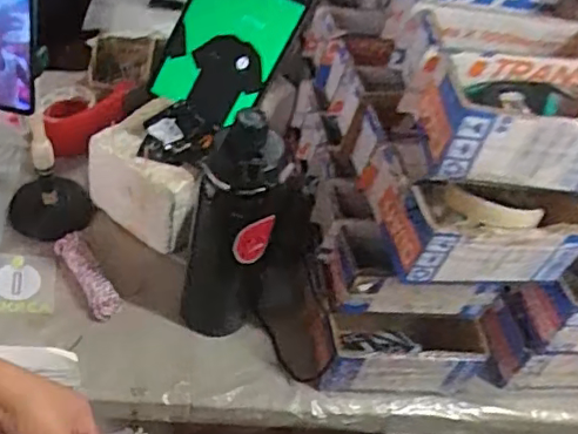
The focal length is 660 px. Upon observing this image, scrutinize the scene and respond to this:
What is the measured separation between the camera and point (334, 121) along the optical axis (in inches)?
31.34

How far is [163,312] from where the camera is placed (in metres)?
0.785

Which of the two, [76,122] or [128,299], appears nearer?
[128,299]

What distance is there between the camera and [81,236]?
0.822 meters

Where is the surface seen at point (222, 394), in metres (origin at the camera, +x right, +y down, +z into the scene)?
(-0.073, 0.193, 0.705)

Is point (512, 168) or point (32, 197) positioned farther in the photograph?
point (32, 197)

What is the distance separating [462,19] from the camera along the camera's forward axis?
701 mm

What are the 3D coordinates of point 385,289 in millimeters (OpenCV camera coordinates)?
(90, 73, 681)

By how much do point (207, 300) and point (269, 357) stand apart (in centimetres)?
9.8

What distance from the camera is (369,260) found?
2.361 feet

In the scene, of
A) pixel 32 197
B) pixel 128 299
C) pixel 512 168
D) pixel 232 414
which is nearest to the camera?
pixel 512 168

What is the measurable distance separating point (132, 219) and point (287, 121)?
24.3cm

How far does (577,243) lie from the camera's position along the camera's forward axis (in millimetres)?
637

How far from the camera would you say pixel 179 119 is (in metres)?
0.844

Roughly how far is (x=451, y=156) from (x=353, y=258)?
16.9cm

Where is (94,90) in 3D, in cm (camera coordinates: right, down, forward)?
(-30.7, -19.9, 101.9)

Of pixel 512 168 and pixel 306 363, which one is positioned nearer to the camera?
pixel 512 168

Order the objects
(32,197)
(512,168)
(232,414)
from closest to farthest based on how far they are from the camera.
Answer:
1. (512,168)
2. (232,414)
3. (32,197)

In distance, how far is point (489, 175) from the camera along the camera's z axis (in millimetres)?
621

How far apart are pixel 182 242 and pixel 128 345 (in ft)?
0.505

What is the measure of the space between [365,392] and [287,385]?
0.278 ft

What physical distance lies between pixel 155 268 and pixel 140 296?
47 millimetres

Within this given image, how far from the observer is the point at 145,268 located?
0.825 meters
